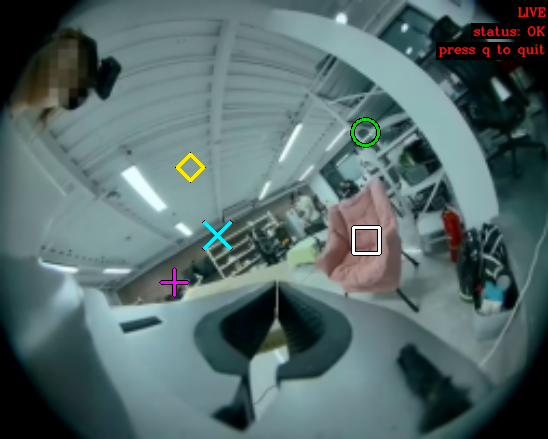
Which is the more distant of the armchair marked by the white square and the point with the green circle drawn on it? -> point with the green circle drawn on it
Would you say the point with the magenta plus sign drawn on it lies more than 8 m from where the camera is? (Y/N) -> N.
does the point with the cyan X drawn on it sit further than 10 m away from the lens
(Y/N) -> N.
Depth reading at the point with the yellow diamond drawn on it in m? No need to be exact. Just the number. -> 2.2
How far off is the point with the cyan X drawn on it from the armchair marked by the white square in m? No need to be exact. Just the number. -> 5.3
